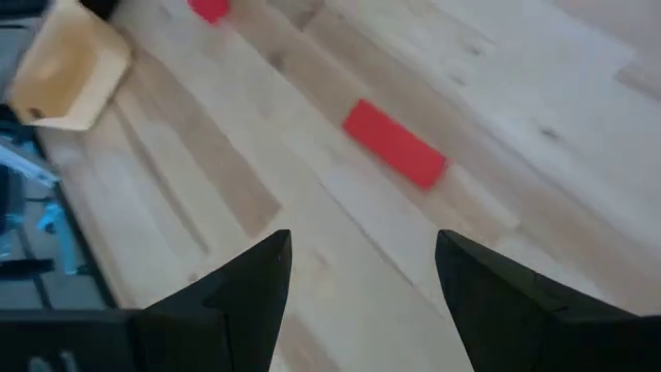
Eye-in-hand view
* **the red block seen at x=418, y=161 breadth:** 29 millimetres
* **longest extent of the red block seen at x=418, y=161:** 92 millimetres
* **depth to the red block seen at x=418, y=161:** 256 millimetres
